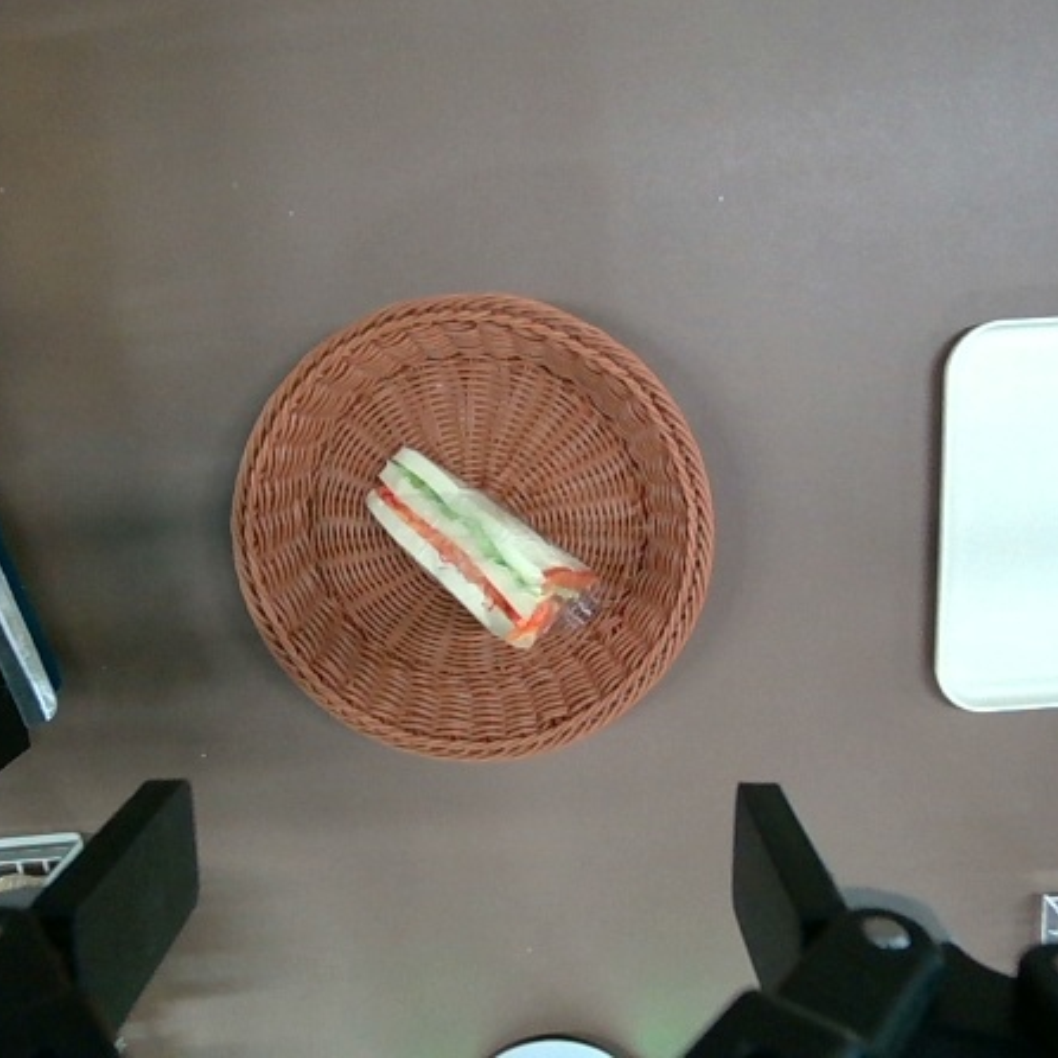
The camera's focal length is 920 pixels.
What's the minimum gripper opening that fits around the basket at (494, 383) in inches?
11.4

